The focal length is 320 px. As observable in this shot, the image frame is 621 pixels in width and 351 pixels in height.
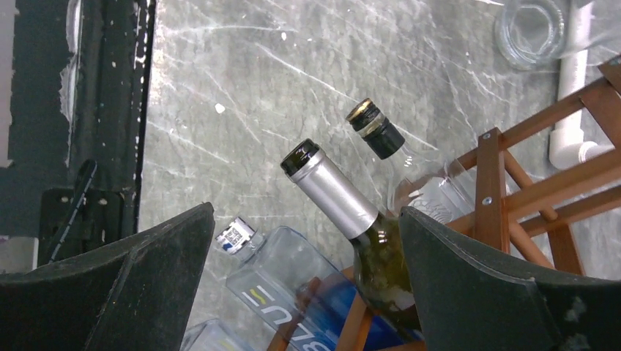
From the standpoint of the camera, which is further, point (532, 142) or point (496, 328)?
point (532, 142)

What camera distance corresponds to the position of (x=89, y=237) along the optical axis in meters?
0.313

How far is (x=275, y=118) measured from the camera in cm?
35.2

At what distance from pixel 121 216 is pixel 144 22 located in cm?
20.0

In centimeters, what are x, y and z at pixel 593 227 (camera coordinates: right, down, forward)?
(38.8, 7.5, 43.9)

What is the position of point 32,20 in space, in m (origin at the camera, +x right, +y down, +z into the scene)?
(-0.271, -0.147, 0.302)

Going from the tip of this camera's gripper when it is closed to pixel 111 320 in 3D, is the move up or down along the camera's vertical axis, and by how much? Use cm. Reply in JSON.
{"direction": "down", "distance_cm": 1.8}

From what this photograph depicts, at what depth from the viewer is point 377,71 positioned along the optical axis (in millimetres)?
372

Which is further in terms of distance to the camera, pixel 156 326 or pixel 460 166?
pixel 460 166

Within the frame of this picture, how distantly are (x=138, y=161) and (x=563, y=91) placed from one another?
0.515m

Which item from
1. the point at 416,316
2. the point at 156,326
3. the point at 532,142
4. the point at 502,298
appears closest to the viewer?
the point at 502,298

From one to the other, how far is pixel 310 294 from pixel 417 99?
258 millimetres

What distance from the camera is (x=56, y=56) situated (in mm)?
306

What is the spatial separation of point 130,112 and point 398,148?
0.270m

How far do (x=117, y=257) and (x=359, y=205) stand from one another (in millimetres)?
146

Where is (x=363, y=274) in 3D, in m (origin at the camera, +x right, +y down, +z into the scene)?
(0.032, 0.068, 0.214)

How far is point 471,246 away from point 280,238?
197 millimetres

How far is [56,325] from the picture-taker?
6.2 centimetres

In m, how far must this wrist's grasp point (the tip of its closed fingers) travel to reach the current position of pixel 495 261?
0.086

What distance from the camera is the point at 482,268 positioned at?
0.249 feet

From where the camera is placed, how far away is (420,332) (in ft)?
0.663

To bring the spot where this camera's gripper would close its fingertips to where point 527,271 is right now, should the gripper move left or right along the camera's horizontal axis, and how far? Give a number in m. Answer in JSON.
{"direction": "right", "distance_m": 0.054}

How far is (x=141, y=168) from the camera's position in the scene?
1.079 feet

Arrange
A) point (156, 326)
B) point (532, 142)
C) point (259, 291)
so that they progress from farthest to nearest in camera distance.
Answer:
point (532, 142) > point (259, 291) > point (156, 326)

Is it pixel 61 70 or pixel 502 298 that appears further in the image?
pixel 61 70

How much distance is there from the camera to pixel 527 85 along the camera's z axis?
0.411m

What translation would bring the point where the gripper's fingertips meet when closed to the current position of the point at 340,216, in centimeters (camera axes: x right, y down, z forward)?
(2.1, 0.9, 5.5)
